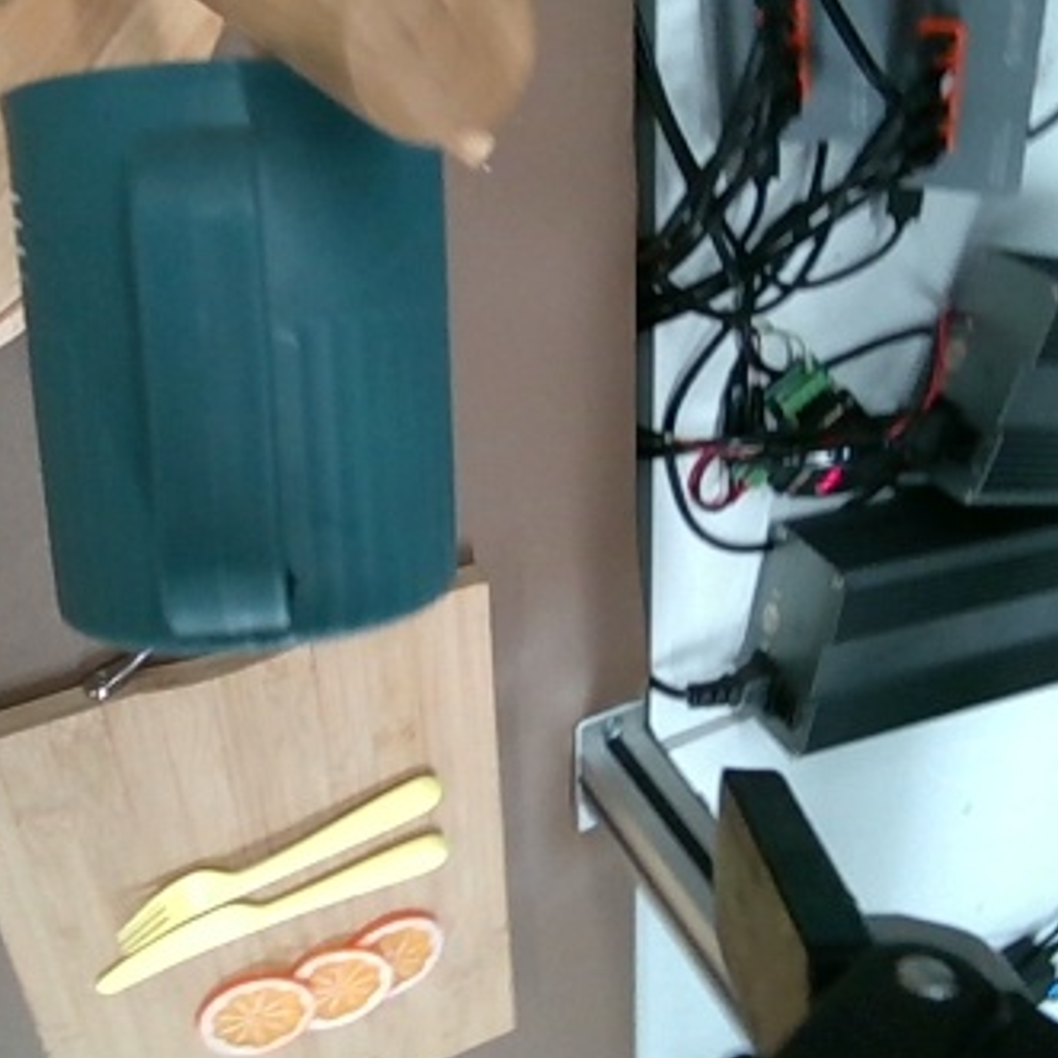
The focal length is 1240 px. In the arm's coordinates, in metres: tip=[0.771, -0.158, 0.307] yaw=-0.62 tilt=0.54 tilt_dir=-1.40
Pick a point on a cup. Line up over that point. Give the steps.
Cup: pixel (238, 359)
Spot straight below the gripper: (33, 191)
Gap right in the picture ~ 0.002 m
Gap up in the picture ~ 0.049 m, after correcting for the viewing angle (in raw pixels, the point is below the landing spot)
Picture right, in the arm's axes = (cos(yaw), sin(yaw)) = (cos(-0.62), sin(-0.62)) = (0.814, -0.581)
Picture up, in the arm's axes = (-sin(yaw), cos(yaw)) = (0.581, 0.814)
Move = gap right * picture right + gap up * picture up = 0.002 * (0.814, -0.581) + 0.049 * (0.581, 0.814) = (0.030, 0.039) m
Target = tip + move = (0.771, -0.158) + (0.030, 0.039) = (0.801, -0.119) m
Length of the move = sqrt(0.030**2 + 0.039**2) = 0.049 m
Lined up before the move (within 0.02 m)? 0.049 >= 0.02, so no
